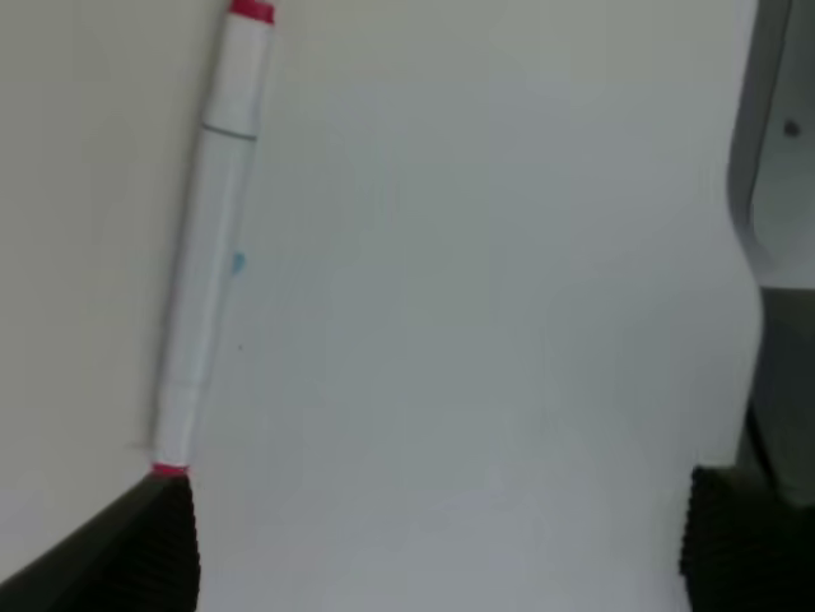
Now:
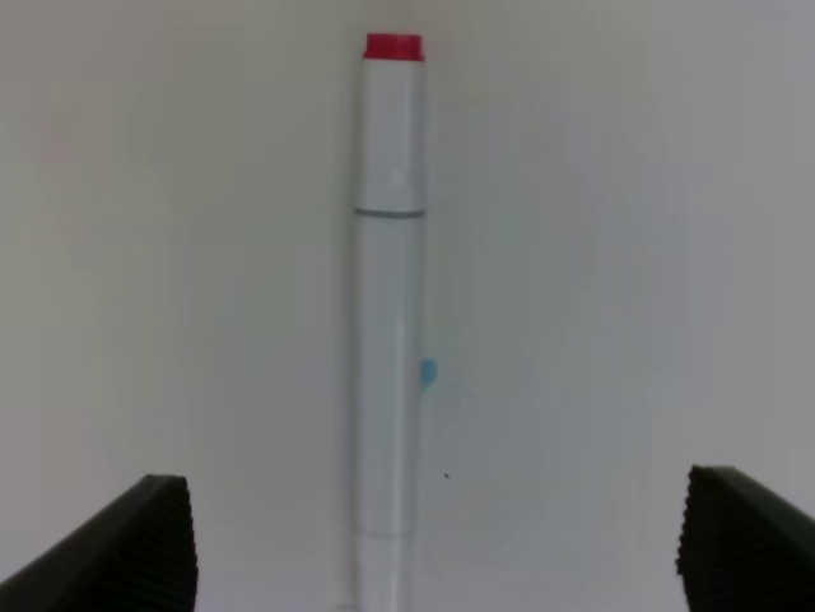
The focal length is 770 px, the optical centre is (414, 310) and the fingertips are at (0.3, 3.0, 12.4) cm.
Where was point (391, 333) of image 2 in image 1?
[216, 224]
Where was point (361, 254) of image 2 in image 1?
[201, 159]
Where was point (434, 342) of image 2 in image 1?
[247, 241]
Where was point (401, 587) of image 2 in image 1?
[192, 428]
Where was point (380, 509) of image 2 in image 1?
[185, 361]
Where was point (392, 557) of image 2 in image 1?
[190, 401]
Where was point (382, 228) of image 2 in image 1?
[222, 143]
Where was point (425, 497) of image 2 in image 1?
[221, 360]
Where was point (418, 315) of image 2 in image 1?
[239, 215]
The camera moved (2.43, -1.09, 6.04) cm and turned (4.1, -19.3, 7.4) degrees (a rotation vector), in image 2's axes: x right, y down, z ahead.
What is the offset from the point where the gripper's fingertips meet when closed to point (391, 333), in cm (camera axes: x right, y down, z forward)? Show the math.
Match in image 1: (216, 224)
Lens distortion: small
Without the rotation = (216, 224) rotated by (-4.1, 19.3, -7.4) degrees = (474, 290)
Disparity in x = 474 - 391 = 83 px
Pixels from centre = 474 - 414 = 60 px
Depth = (focal length * move right - pixels from centre * move ahead) / disparity = (770 * 2.43 - 60 * 6.04) / 83 = (1871.1 - 362.4) / 83 = 1508.7 / 83 = 18.2 cm
Right of the camera = (x - centre x) * depth / focal length = (391 - 414) * 18.2 / 770 = -0.5 cm
Down from the camera = (y - centre y) * depth / focal length = (333 - 310) * 18.2 / 770 = 0.5 cm
From the fingertips = (right, down, depth) - fingertips = (-0.5, 0.5, 18.2) - (0.3, 3.0, 12.4) = (-0.8, -2.5, 5.8) cm
Between the fingers? no
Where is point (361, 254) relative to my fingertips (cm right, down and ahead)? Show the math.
Match in image 1: (201, 159)
Lens distortion: small
Without the rotation = (201, 159) rotated by (-4.1, 19.3, -7.4) degrees = (453, 231)
Disparity in x = 453 - 361 = 92 px
Pixels from centre = 453 - 414 = 39 px
Depth = (focal length * move right - pixels from centre * move ahead) / disparity = (770 * 2.43 - 39 * 6.04) / 92 = (1871.1 - 235.56) / 92 = 1635.54 / 92 = 17.8 cm
Right of the camera = (x - centre x) * depth / focal length = (361 - 414) * 17.8 / 770 = -1.2 cm
Down from the camera = (y - centre y) * depth / focal length = (254 - 310) * 17.8 / 770 = -1.3 cm
From the fingertips = (right, down, depth) - fingertips = (-1.2, -1.3, 17.8) - (0.3, 3.0, 12.4) = (-1.5, -4.3, 5.4) cm
Between the fingers? no
